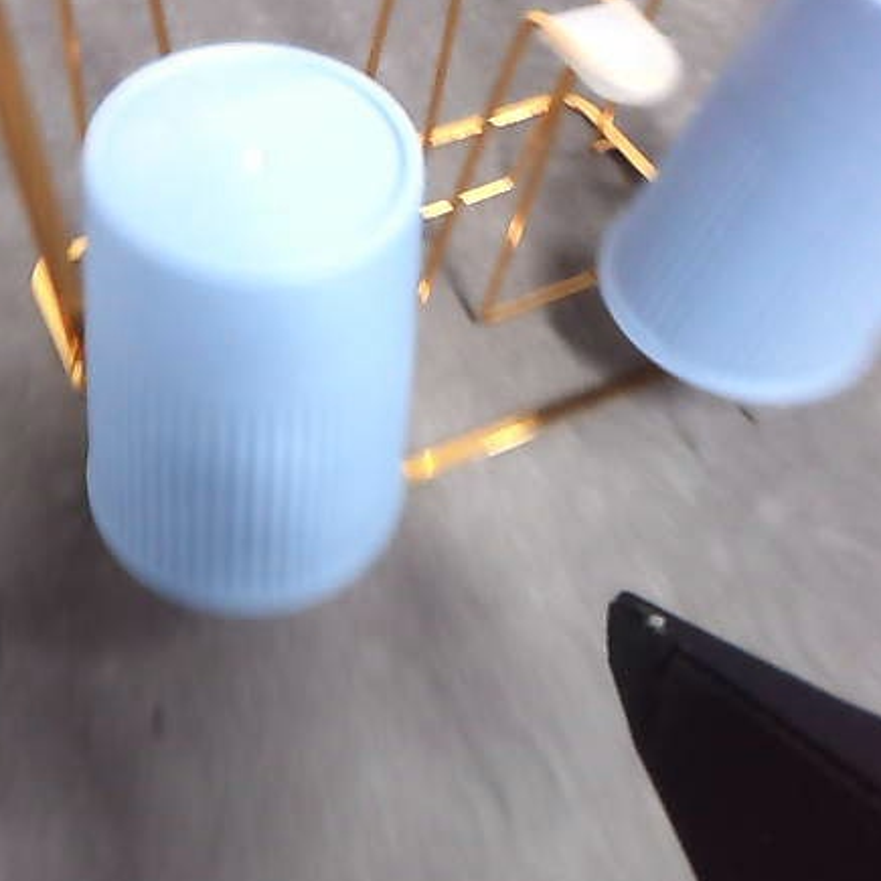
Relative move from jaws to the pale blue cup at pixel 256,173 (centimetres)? 0.8 to the left, then 6.0 up, then 4.3 forward
